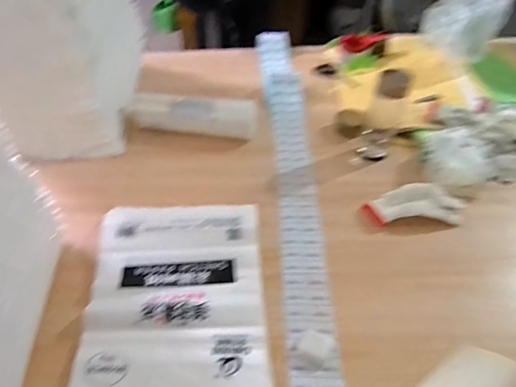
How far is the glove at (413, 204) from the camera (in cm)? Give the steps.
Endpoints: (362, 205), (465, 206)
True span ~ 20.1 cm
Apparent span = sqrt((465 - 362)**2 + (206 - 205)**2) = 103 px
Focal length ~ 390 px
Distance = focal length * true span / apparent span = 390 * 20.1 / 103 = 76.1 cm
